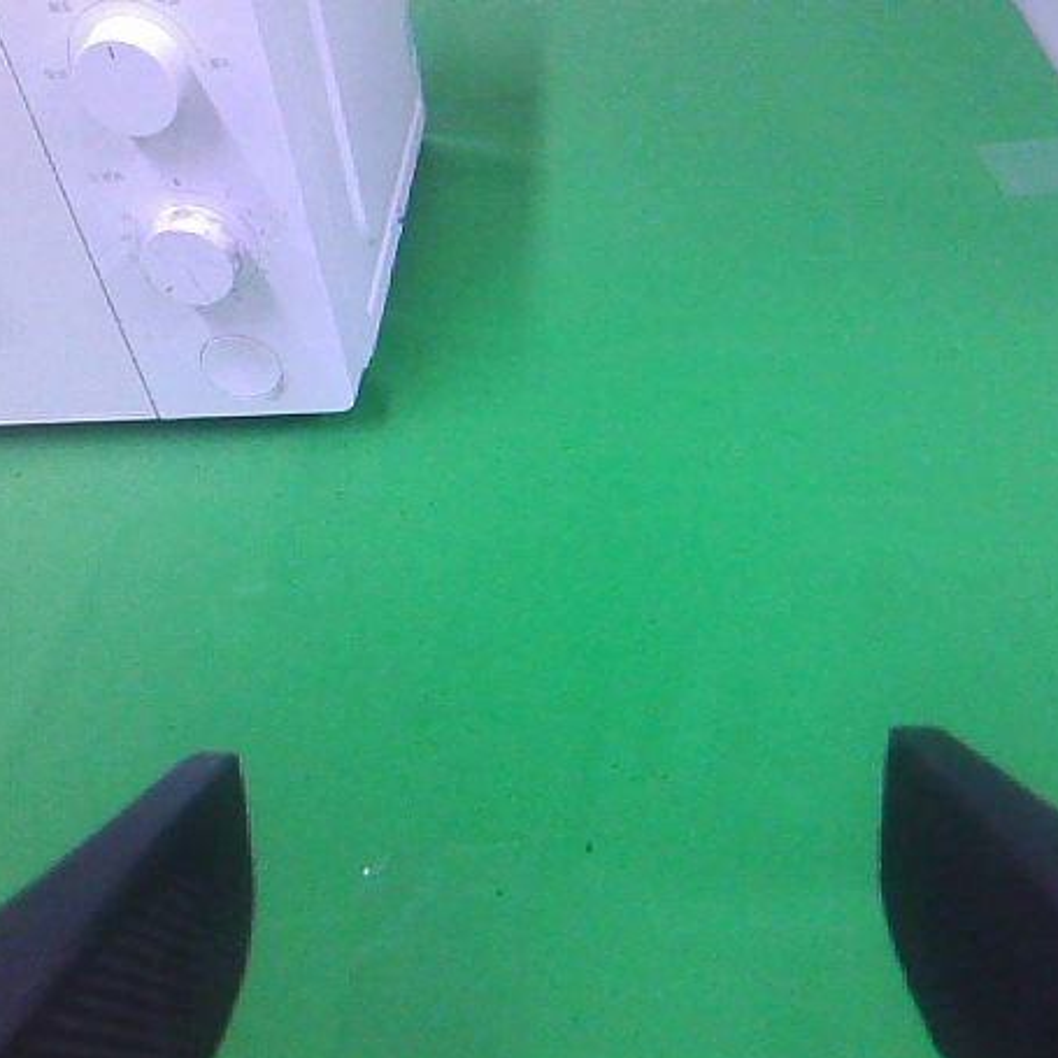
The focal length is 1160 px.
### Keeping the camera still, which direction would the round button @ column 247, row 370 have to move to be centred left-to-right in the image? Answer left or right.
Right.

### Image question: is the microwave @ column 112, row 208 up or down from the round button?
Up.

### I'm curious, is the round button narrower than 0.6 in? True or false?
False.

